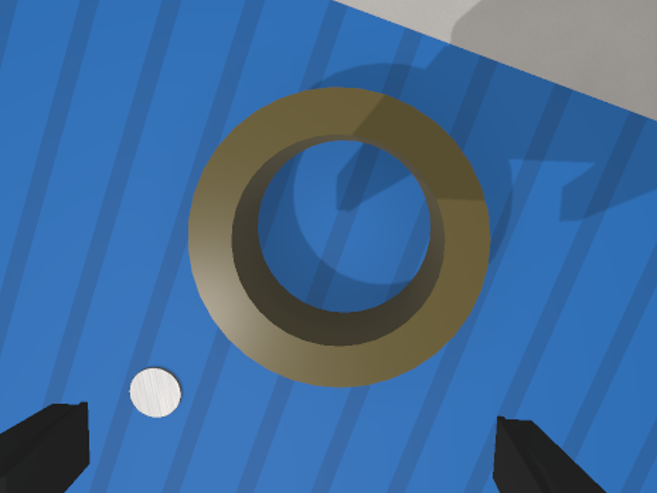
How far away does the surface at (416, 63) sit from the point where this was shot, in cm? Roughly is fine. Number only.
24
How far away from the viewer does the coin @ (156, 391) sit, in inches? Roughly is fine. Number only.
10
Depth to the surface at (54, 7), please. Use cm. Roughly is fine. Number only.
24
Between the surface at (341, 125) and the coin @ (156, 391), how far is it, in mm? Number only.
154
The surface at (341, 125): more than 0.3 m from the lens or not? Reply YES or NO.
NO
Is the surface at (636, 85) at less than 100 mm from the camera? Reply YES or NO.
NO
